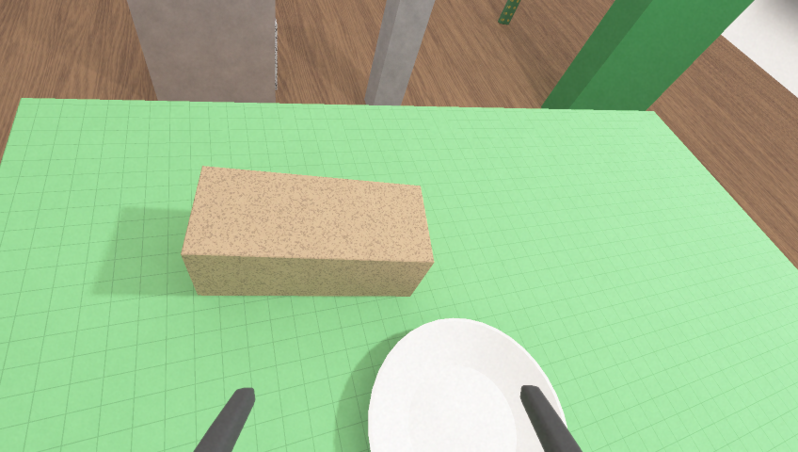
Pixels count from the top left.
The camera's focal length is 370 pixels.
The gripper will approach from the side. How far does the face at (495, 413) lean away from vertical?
90°
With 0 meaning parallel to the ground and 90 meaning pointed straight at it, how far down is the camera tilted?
52°
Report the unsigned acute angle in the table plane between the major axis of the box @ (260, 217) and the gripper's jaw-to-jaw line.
6°
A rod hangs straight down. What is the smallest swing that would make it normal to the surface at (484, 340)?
33°
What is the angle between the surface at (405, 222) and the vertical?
90°
